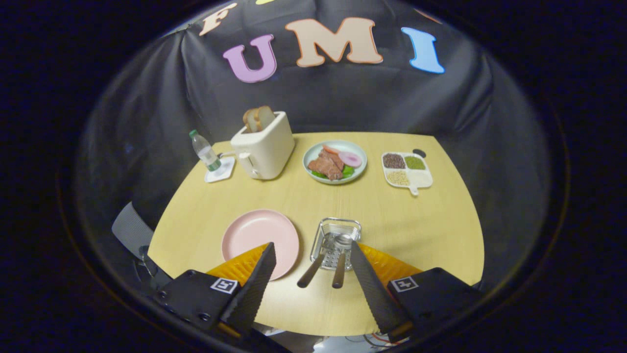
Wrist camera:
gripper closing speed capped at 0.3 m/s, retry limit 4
What depth does the camera see the table at pixel x=392, y=230 at in centimetres?

Depth: 33.7 cm.

i need the depth for the cream toaster at pixel x=264, y=144
In centimetres, please.

I'd estimate 40.0 cm.

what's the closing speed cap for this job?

0.3 m/s

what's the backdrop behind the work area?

dark draped fabric with colored letters

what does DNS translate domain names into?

IP addresses

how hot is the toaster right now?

Can't tell its temperature from a photo.

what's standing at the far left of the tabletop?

It's a clear bottle with a green cap.

